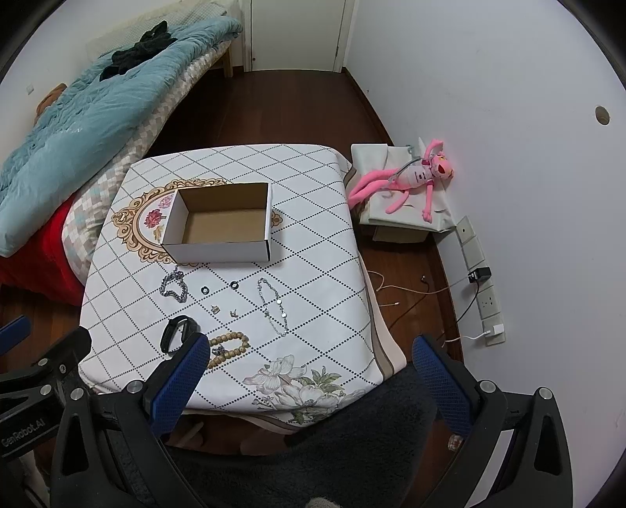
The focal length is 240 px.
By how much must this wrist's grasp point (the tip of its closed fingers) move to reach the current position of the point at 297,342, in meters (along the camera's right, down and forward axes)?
(-0.023, 0.084, 0.234)

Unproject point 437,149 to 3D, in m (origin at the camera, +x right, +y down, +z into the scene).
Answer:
(0.490, -0.454, 0.767)

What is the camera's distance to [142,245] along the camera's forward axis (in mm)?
404

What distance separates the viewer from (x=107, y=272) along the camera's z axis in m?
0.37

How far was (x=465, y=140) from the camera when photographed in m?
0.63

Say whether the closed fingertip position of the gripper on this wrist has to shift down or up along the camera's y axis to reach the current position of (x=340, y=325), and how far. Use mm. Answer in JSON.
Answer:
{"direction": "down", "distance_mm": 60}

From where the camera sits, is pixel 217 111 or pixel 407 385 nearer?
pixel 407 385

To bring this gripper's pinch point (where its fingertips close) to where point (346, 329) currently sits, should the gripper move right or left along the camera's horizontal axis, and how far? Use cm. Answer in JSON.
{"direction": "right", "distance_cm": 5.4}

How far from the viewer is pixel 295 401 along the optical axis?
1.055ft

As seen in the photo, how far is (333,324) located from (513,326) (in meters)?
0.57

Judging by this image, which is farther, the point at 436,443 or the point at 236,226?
the point at 436,443

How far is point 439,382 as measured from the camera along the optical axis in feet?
0.26

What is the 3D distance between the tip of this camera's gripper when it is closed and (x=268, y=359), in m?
0.25

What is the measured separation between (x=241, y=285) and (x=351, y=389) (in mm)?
246

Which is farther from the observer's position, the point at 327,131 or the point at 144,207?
the point at 327,131

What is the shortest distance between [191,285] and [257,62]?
2.35m

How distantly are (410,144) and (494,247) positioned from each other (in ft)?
2.24

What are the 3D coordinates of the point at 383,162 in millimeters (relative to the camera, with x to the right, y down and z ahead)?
(304, -432, 918)

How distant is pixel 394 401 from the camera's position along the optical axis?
0.32 metres

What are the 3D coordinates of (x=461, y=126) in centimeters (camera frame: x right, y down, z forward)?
(53.1, -49.3, 62.5)

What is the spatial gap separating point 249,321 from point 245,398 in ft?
0.41

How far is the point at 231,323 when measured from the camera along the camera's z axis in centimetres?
36.5

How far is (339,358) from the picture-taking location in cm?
35.6

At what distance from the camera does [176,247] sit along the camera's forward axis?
0.35 metres

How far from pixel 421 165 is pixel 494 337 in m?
0.66

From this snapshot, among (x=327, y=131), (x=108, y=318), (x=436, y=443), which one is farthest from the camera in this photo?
(x=327, y=131)

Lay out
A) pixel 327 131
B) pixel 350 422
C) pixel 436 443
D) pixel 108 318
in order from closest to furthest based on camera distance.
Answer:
pixel 350 422 → pixel 108 318 → pixel 436 443 → pixel 327 131
